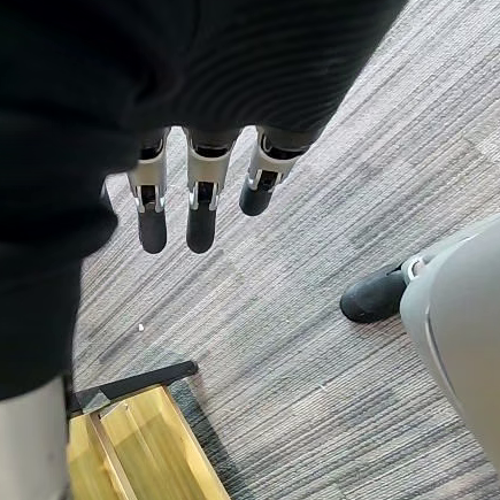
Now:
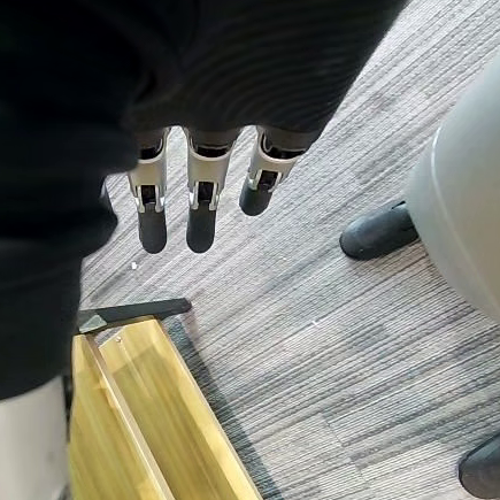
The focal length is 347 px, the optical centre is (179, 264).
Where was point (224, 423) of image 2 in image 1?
[236, 494]
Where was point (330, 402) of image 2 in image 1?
[344, 472]
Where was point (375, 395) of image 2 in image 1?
[390, 465]
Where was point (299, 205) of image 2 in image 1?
[297, 268]
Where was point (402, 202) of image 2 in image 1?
[398, 268]
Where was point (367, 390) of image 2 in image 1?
[381, 458]
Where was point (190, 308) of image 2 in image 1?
[196, 371]
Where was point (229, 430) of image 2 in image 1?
out of view
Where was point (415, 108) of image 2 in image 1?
[402, 177]
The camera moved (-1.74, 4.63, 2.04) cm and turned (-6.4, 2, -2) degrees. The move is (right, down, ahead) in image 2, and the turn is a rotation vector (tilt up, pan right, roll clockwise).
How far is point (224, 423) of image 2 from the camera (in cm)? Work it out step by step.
Match in image 1: (236, 494)
Lens distortion: small
Corrected for the turn = (236, 494) rotated by (6.4, -2, 2) degrees = (214, 442)
Disparity in y = 442 - 423 = 19 px
Pixels from centre = 442 - 264 = 178 px
Depth = (focal length * move down - pixels from centre * move ahead) / disparity = (347 * 4.63 - 178 * 2.04) / 19 = (1606.61 - 363.12) / 19 = 1243.49 / 19 = 65.4 cm
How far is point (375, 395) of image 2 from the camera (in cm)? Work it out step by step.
Match in image 1: (390, 465)
Lens distortion: small
Corrected for the turn = (390, 465) rotated by (6.4, -2, 2) degrees = (357, 419)
Disparity in y = 419 - 395 = 24 px
Pixels from centre = 419 - 264 = 155 px
Depth = (focal length * move down - pixels from centre * move ahead) / disparity = (347 * 4.63 - 155 * 2.04) / 24 = (1606.61 - 316.2) / 24 = 1290.41 / 24 = 53.8 cm
